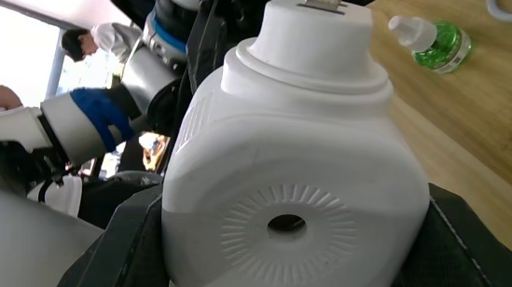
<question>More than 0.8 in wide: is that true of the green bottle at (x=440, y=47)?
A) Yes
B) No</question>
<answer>A</answer>
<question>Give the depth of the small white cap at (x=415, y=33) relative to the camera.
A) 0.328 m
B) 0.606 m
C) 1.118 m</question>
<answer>A</answer>
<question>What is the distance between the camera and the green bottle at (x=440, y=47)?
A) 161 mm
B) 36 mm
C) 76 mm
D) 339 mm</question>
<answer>D</answer>
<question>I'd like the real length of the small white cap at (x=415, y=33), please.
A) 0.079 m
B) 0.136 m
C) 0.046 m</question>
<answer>C</answer>
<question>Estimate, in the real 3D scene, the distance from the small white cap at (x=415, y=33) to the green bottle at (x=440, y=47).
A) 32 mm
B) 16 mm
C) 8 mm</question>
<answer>A</answer>
